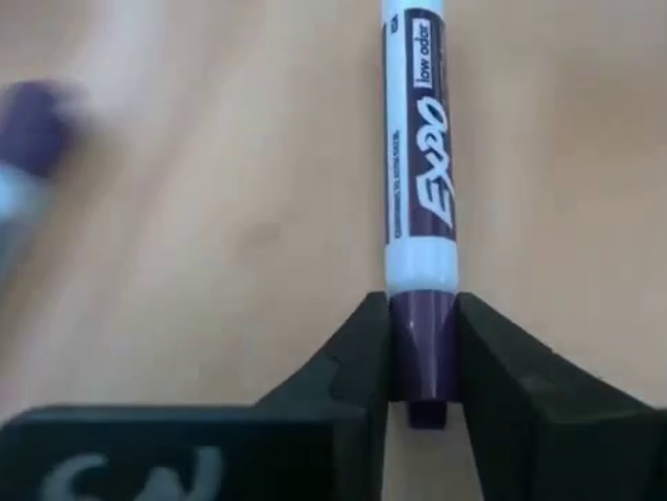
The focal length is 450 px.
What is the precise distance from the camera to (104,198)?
114 mm

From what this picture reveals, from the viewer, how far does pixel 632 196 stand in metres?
0.10

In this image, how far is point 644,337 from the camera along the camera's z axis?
0.09 metres

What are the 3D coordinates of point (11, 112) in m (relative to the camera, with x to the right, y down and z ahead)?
(-0.076, -0.033, 0.113)

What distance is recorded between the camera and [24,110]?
11.3 cm

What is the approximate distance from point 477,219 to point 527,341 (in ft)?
0.11

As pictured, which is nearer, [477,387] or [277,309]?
[477,387]

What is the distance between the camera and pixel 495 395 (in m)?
0.07

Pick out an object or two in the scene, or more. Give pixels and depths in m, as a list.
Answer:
- white-bodied marker (418, 139): 0.100 m

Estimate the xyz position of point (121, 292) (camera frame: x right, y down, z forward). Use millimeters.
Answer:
(-48, 10, 107)

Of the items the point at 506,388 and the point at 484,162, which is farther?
the point at 484,162

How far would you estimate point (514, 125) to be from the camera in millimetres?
109

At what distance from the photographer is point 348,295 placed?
0.10 metres

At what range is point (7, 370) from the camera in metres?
0.10

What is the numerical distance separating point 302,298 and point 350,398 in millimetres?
43

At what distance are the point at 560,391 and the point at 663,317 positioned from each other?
0.05 m

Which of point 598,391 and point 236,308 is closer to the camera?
point 598,391

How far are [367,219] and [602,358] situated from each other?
6.1cm
